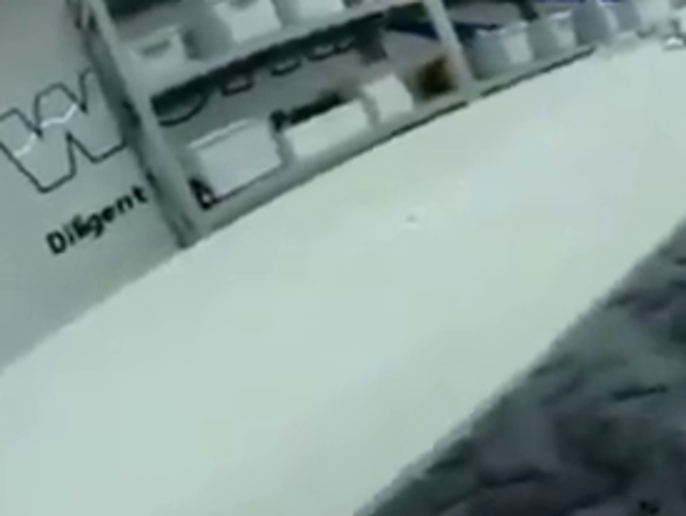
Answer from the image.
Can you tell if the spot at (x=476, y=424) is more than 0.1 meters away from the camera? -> yes
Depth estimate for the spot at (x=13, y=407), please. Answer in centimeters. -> 49 centimeters
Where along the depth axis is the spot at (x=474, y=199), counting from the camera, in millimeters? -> 408 millimeters
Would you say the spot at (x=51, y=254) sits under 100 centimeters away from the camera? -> no
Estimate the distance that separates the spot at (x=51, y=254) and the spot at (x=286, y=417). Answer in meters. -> 2.44 meters
